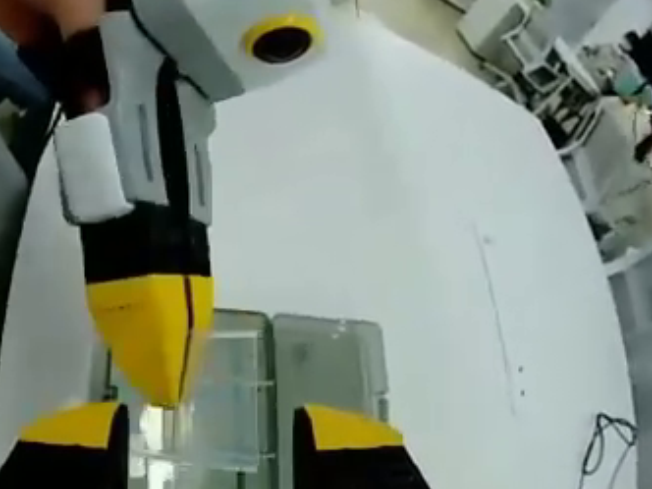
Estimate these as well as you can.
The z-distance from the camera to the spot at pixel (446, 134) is sixty-nine centimetres.
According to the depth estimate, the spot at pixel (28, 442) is seven centimetres from the camera.
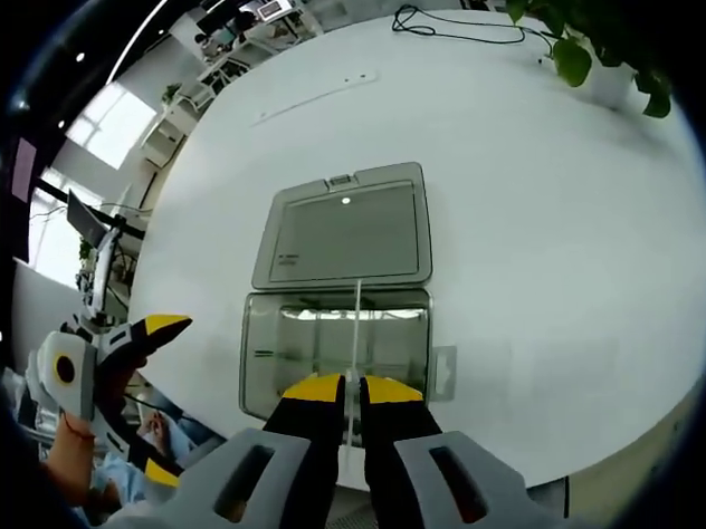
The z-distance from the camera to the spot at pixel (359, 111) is thirty centimetres.
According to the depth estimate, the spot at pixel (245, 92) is fifty-six centimetres from the camera.
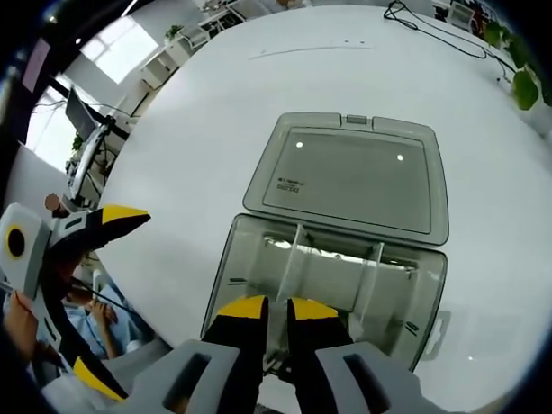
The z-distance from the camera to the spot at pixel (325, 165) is sixteen centimetres.
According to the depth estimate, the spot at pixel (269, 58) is thirty-two centimetres from the camera.
